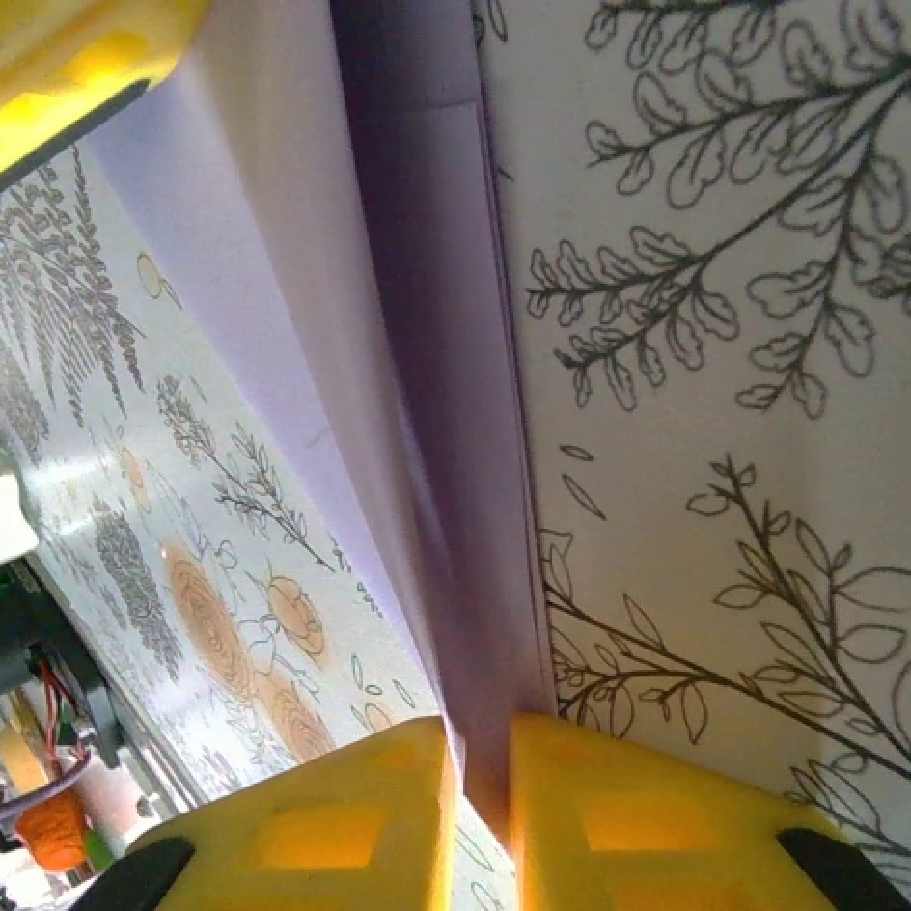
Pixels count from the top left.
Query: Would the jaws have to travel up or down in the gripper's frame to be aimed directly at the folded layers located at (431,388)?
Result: up
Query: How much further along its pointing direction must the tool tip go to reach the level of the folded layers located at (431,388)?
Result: 8 mm
